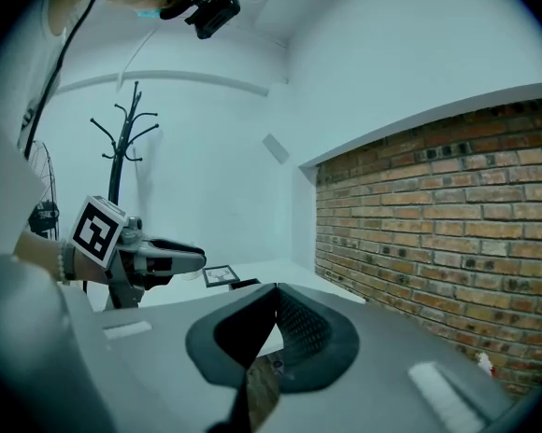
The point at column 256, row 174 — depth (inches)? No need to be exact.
The distance from the camera to the point at column 256, row 174 is 36 inches.

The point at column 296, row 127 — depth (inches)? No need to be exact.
The distance from the camera to the point at column 296, row 127 is 34 inches.

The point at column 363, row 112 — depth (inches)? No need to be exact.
The distance from the camera to the point at column 363, row 112 is 17 inches.

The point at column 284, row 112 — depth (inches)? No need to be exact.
The distance from the camera to the point at column 284, row 112 is 33 inches.

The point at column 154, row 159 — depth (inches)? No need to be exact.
The distance from the camera to the point at column 154, row 159 is 26 inches.

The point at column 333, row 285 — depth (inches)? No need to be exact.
The distance from the camera to the point at column 333, row 285 is 20 inches.

